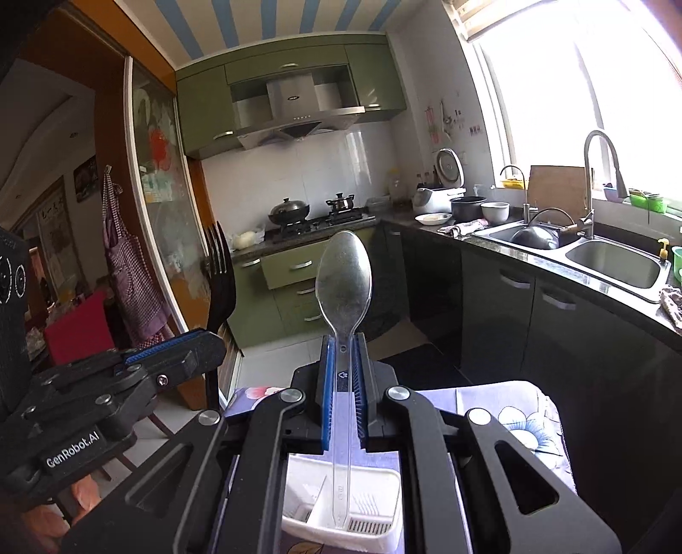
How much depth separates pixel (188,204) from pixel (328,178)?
Roughly 0.58 m.
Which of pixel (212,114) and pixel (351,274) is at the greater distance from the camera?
Pixel (212,114), it's more distant.
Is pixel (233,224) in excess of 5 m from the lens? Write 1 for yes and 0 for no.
0
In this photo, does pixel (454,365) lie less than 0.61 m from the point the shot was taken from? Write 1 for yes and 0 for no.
0
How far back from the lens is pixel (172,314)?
The camera is 1.10 m from pixel (172,314).
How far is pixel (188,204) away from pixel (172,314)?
I get 0.88 m.
